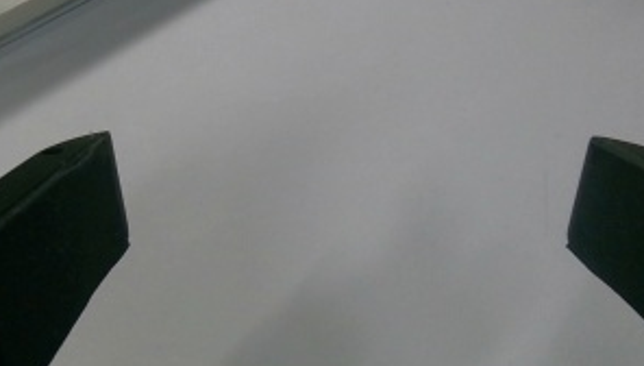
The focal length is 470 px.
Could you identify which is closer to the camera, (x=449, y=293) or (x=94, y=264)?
(x=94, y=264)

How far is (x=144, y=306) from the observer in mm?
149

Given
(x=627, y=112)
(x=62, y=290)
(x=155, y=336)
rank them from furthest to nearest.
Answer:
(x=627, y=112), (x=155, y=336), (x=62, y=290)

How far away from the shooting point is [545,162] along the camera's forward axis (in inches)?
7.03

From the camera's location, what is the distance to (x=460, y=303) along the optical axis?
0.150 meters

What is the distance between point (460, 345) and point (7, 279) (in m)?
0.120

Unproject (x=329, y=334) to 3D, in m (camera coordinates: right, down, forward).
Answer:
(0.002, 0.045, 0.144)

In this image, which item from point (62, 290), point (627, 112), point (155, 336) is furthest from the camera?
point (627, 112)

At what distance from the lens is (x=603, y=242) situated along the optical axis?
0.088 metres

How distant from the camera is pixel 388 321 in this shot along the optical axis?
14.6cm

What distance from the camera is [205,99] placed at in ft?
0.650

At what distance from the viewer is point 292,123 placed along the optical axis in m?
0.190

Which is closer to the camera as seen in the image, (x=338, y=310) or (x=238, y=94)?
(x=338, y=310)

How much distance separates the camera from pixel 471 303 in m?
0.149

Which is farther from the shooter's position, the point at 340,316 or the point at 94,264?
the point at 340,316

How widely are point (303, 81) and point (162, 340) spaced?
4.58 inches

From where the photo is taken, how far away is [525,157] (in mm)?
180

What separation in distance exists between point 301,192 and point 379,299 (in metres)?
0.047

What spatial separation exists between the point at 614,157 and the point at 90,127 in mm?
182

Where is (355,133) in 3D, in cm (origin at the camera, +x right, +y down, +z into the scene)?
(1.3, -1.9, 18.7)

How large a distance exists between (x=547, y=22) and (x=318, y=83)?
11.6 cm

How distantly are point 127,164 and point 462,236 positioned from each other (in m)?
0.126

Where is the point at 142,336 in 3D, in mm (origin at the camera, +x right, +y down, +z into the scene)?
(-55, 47, 144)
